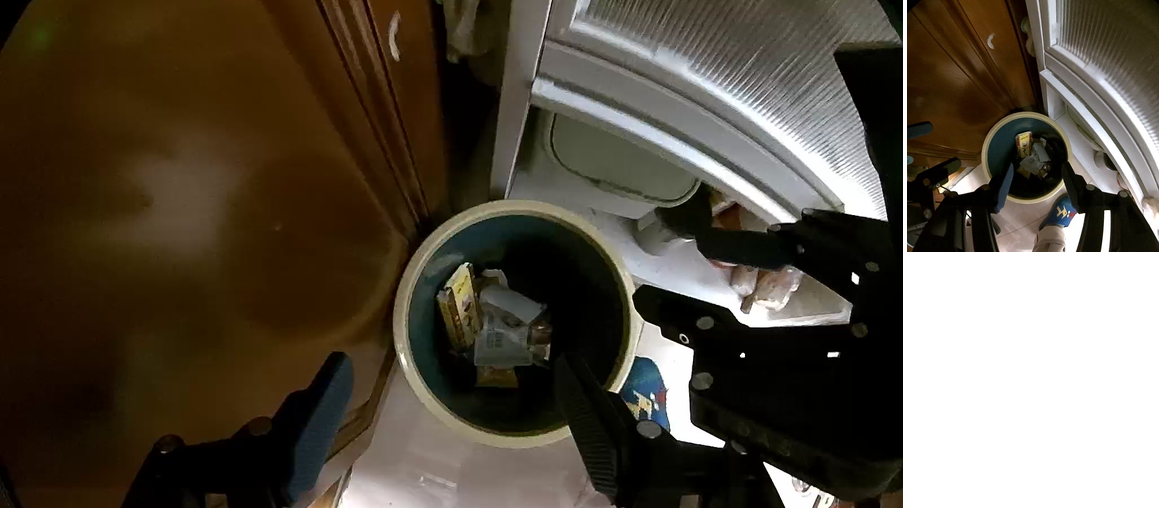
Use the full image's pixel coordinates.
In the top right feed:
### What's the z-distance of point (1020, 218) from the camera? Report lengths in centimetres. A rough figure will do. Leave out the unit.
44

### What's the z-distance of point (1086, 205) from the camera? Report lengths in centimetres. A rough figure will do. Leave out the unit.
6

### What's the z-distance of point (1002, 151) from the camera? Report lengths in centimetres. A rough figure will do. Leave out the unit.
40

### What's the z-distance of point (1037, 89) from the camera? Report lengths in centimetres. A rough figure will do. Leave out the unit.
31

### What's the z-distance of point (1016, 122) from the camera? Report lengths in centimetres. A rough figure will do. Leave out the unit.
35

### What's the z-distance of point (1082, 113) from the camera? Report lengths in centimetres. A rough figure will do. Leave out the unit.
14

